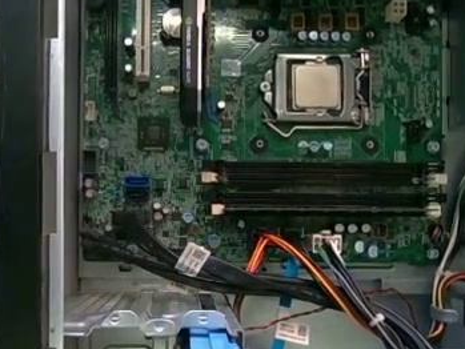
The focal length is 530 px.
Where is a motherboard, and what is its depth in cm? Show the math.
Position in the image: (261, 56)
Edge pixels: (84, 84), (443, 84)
Span in the image = 443 - 84 = 359 px
Physical span ≈ 24.3 cm
Depth = focal length · physical span / span in the image = 530 · 24.3 / 359 = 35.9 cm
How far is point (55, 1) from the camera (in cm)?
20.3
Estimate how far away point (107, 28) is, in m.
0.352
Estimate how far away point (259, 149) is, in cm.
35.4
